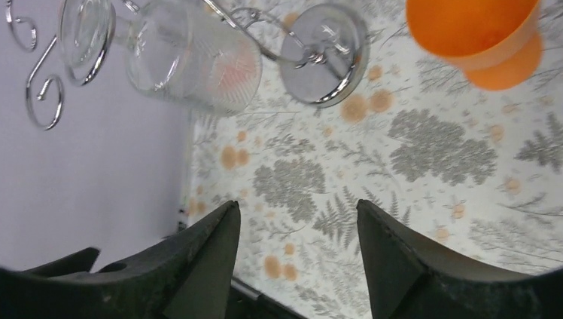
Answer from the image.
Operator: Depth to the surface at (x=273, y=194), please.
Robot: 55.8cm
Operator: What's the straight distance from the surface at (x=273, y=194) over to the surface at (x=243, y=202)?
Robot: 7.9cm
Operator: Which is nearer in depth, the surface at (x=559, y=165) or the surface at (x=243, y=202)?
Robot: The surface at (x=559, y=165)
